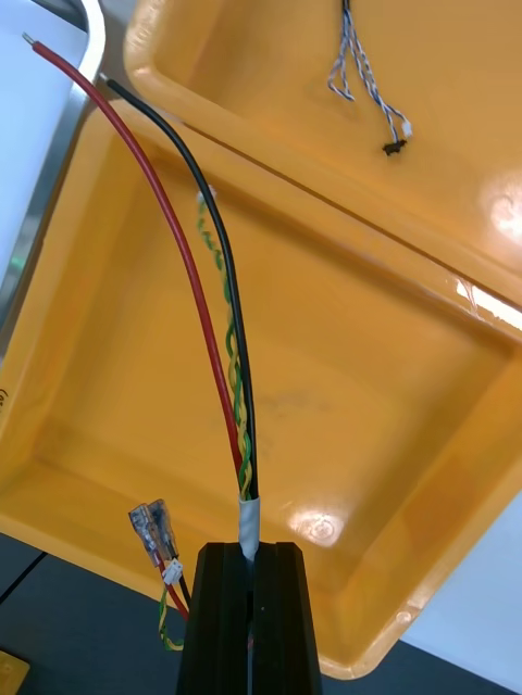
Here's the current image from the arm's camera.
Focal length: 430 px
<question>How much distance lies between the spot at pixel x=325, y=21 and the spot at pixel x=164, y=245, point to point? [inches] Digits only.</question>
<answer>6.9</answer>
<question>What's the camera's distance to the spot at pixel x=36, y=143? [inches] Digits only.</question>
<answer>11.5</answer>
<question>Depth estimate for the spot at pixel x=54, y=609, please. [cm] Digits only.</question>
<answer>117.5</answer>
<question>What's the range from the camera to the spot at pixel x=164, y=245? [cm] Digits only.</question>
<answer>31.0</answer>
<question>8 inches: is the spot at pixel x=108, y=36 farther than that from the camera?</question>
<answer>Yep</answer>
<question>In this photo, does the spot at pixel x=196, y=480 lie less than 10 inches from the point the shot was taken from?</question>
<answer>Nope</answer>
